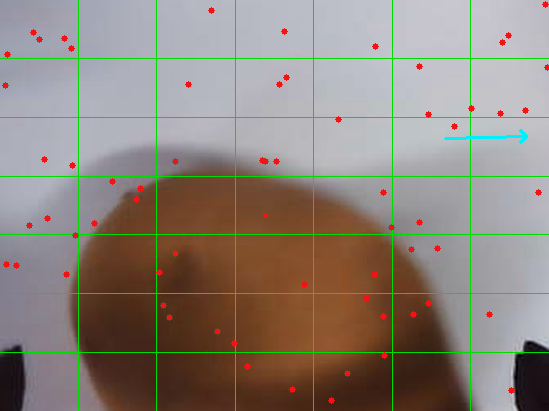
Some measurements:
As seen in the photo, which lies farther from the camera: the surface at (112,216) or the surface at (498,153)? The surface at (498,153).
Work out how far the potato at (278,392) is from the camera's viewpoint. About 122 millimeters.
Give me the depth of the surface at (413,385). About 129 millimeters.
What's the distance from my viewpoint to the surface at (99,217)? About 180 millimeters.
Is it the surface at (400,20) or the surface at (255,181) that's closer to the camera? The surface at (255,181).
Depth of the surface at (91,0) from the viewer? About 187 millimeters.
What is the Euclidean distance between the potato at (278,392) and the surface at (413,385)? About 24 millimeters.
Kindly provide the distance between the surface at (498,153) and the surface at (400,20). About 46 millimeters.
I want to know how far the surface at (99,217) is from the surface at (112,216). About 41 millimeters.
